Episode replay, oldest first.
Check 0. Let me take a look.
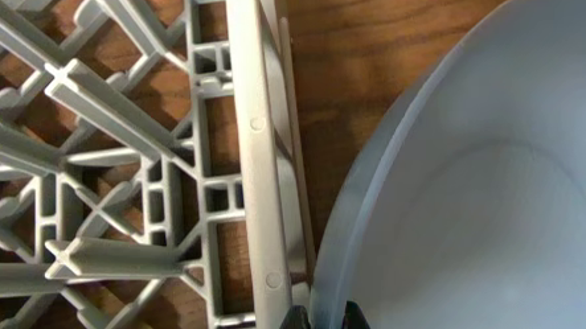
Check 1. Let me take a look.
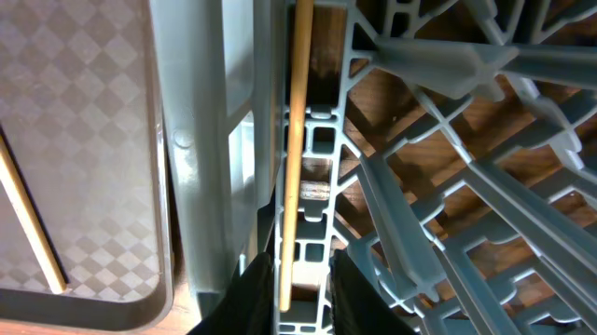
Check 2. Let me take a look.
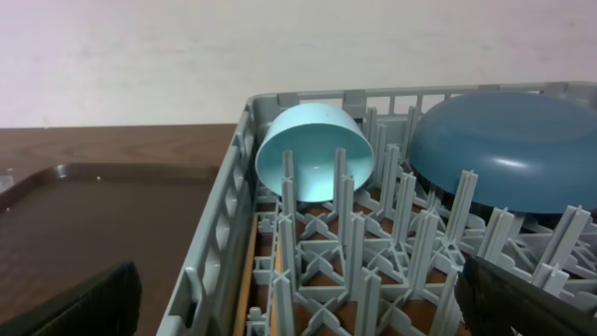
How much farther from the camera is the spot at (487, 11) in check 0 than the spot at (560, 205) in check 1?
4.5cm

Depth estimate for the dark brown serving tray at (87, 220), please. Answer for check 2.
~37.9cm

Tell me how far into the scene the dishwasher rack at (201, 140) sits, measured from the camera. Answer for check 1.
~5.9cm

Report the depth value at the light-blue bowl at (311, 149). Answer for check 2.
~35.6cm

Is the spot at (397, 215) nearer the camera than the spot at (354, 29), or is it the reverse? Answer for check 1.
The spot at (397, 215)

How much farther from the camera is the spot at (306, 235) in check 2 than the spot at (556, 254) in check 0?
17.4cm

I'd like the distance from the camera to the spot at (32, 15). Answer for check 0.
~23.4cm

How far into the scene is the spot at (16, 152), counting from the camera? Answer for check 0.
~18.9cm

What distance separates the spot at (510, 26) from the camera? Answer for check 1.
~12.4cm

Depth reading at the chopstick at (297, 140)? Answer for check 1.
~14.3cm

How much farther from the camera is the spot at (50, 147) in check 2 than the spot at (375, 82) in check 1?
40.0cm

